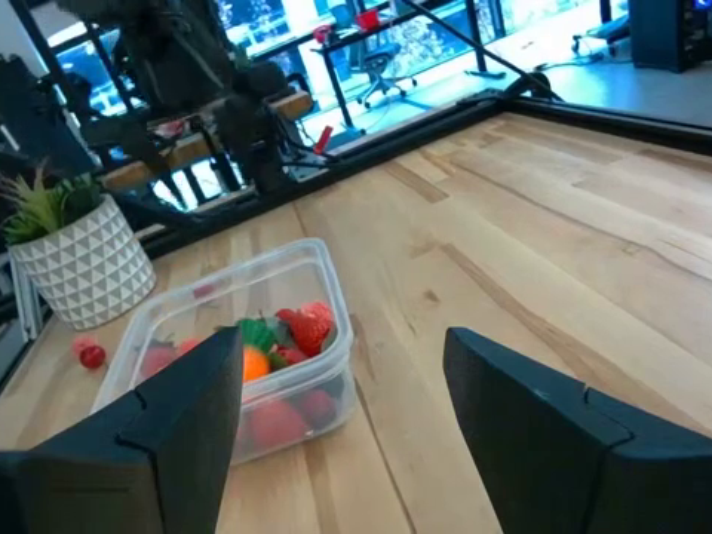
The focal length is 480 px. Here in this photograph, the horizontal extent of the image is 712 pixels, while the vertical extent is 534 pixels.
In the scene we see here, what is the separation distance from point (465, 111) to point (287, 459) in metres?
0.62

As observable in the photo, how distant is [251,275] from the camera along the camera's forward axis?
413 mm

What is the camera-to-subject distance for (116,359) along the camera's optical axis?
34.0 cm

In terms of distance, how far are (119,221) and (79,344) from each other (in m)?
0.16

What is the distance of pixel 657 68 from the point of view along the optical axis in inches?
129.65

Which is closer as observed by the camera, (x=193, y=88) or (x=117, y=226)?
(x=193, y=88)

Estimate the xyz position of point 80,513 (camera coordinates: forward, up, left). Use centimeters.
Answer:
(3.8, -2.1, 2.3)

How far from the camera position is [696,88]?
2.79 meters

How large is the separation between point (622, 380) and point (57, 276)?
21.67 inches

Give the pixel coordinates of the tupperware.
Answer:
(246, 356)

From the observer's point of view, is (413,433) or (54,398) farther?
(54,398)

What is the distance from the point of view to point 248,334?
0.33 m

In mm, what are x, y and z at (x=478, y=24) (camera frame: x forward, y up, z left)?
(4170, 2058, -1027)

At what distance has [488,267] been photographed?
412 mm

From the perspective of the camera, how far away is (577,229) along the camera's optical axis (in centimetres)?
41.9

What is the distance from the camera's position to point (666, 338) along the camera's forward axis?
0.959 feet

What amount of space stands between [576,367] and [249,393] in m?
0.19

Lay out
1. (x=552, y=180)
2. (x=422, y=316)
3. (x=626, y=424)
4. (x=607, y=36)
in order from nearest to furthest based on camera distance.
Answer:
(x=626, y=424)
(x=422, y=316)
(x=552, y=180)
(x=607, y=36)
